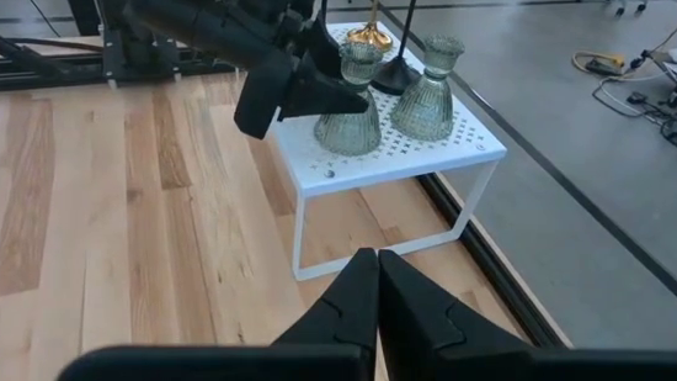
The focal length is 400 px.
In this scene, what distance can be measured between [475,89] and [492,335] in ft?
9.094

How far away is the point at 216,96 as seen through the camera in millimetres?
698

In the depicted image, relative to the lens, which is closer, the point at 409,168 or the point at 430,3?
the point at 409,168

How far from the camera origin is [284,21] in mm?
325

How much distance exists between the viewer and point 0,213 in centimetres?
47.6

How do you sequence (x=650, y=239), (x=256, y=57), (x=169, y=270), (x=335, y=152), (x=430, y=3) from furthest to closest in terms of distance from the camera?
(x=430, y=3) → (x=650, y=239) → (x=169, y=270) → (x=335, y=152) → (x=256, y=57)

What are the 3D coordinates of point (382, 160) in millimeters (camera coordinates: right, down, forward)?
(43, -29, 388)

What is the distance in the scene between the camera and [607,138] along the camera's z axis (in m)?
2.374

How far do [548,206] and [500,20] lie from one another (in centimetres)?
229.6

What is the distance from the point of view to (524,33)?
3356mm

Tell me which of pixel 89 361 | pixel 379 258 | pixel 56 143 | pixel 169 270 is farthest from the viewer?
pixel 56 143

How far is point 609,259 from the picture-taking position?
1694 mm

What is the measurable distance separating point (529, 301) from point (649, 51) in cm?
361.8

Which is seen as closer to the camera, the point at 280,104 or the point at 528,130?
the point at 280,104

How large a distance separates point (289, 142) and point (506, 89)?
262.1 centimetres

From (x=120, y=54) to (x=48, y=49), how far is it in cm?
15.5

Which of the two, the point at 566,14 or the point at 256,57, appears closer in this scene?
the point at 256,57

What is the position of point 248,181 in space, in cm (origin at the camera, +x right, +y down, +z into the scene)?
(-12.7, -1.2, 56.1)

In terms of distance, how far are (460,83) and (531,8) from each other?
1.908 m

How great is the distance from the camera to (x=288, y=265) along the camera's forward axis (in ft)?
1.551

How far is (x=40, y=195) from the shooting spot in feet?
1.649

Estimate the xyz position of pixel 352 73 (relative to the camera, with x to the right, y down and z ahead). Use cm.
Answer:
(1.2, -10.0, 34.4)

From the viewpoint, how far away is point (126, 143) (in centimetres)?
58.7
